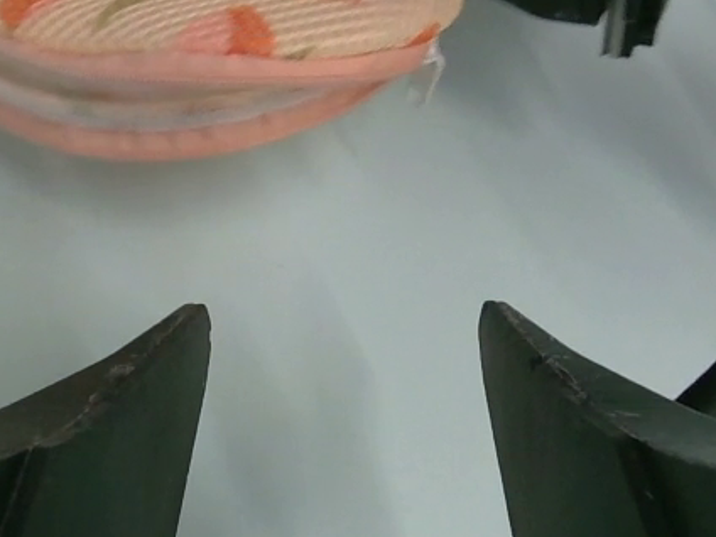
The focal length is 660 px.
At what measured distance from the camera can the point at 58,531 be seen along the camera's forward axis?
7.5 cm

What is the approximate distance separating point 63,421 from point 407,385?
0.15 meters

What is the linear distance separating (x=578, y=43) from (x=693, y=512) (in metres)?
0.30

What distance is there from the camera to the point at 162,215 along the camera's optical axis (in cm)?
21.2

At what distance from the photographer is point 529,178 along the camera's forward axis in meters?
0.28

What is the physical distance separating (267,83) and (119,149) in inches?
1.85

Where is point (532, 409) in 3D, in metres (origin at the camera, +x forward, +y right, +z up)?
(0.112, 0.029, -0.024)

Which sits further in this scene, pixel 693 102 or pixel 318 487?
pixel 693 102

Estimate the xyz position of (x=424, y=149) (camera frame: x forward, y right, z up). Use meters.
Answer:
(0.260, 0.026, 0.047)

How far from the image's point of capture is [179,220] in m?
0.21

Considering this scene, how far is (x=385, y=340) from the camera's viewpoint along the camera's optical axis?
0.741 feet

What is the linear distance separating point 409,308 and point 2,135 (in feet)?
0.47

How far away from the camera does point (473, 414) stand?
8.99 inches

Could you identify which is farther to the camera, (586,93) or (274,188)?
(586,93)

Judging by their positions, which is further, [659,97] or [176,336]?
[659,97]

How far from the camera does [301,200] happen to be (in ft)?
0.76

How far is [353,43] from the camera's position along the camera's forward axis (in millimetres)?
163

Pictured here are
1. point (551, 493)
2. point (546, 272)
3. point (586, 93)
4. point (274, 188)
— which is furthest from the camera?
point (586, 93)

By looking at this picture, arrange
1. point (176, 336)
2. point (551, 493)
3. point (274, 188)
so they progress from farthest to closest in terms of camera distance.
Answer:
point (274, 188)
point (176, 336)
point (551, 493)

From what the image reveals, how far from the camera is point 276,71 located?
0.534 feet

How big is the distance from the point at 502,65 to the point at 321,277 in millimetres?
139

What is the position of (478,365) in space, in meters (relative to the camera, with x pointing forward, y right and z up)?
(0.236, 0.043, -0.034)

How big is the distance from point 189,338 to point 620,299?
0.20 meters
